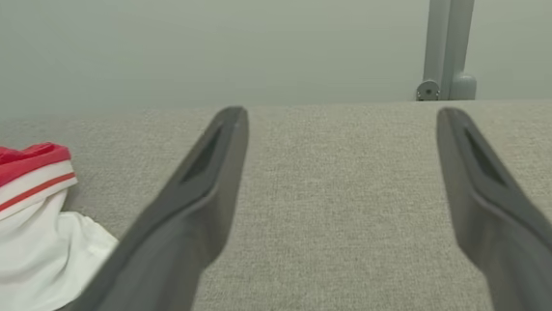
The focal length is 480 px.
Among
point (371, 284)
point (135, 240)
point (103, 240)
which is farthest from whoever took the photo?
point (103, 240)

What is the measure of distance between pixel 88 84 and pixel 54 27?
96mm

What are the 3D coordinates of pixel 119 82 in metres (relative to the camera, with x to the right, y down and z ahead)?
(-0.237, -0.113, 0.742)

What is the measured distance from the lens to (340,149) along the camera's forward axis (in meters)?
0.352

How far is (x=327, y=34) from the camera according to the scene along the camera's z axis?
68.2 cm

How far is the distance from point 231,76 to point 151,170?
0.401m

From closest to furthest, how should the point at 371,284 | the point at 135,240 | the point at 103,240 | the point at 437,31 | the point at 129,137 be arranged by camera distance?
1. the point at 135,240
2. the point at 371,284
3. the point at 103,240
4. the point at 129,137
5. the point at 437,31

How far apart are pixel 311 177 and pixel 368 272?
0.088m

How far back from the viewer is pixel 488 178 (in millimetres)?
83

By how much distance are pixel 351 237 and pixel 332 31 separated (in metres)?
0.464

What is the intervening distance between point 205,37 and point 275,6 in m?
0.114

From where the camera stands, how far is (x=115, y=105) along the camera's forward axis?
0.765 m

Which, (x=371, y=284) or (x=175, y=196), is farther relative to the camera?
(x=371, y=284)

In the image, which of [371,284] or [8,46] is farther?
[8,46]

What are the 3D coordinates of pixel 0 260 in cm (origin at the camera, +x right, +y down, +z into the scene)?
(-13.5, 5.1, 25.5)

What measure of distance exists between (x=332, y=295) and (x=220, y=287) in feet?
0.189

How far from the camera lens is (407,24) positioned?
66.7 cm

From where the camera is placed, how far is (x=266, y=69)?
2.356 ft

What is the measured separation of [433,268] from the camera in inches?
9.93

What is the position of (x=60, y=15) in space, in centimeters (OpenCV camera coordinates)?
(-30.4, -19.9, 68.3)

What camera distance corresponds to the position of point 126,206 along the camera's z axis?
0.318 meters

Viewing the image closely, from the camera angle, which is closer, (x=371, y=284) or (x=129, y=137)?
(x=371, y=284)

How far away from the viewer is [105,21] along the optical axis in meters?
0.686
